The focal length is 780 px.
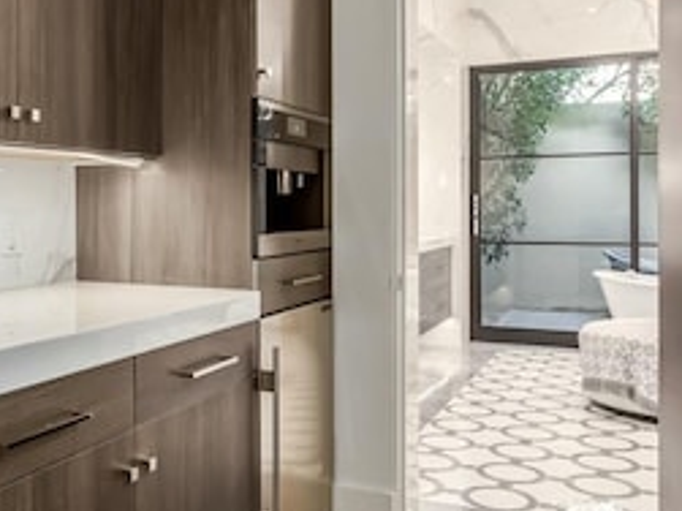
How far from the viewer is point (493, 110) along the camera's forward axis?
6871 mm

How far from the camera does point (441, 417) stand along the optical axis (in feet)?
14.5

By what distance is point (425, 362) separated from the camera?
5623 millimetres

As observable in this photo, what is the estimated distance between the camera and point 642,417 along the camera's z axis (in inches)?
177

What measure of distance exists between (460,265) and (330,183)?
4.15 metres

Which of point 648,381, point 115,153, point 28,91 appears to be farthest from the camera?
point 648,381

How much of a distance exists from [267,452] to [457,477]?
1431mm

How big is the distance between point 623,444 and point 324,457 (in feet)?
6.31

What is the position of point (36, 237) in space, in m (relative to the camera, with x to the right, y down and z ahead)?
(-0.92, -0.05, 2.23)

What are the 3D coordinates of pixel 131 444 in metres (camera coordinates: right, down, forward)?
(-0.45, 0.40, 1.63)

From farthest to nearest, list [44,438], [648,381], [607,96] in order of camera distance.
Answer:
1. [607,96]
2. [648,381]
3. [44,438]

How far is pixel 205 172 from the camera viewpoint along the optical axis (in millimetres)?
2204

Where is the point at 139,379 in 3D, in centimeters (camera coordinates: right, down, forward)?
(-44, 26, 165)

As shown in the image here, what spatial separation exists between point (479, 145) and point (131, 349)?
5.62 m

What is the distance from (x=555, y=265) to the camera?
6859mm

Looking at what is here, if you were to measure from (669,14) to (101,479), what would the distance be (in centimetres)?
194

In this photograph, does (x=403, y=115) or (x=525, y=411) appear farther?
(x=525, y=411)

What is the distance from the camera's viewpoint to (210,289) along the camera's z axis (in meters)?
2.20

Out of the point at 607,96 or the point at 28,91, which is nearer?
the point at 28,91

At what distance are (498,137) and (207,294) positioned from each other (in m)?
5.20

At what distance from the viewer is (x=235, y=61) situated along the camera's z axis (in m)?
2.16

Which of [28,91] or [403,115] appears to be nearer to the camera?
[28,91]

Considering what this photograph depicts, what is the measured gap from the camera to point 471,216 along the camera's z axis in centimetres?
688
